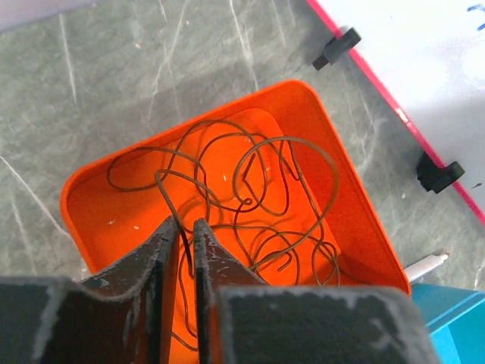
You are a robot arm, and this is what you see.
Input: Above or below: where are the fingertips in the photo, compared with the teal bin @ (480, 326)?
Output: Above.
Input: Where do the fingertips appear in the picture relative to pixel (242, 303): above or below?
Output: Above.
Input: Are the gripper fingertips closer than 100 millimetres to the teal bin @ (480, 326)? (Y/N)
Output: N.
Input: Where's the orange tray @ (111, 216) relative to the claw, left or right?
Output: Left.
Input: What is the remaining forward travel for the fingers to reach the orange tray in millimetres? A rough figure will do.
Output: 43 millimetres.
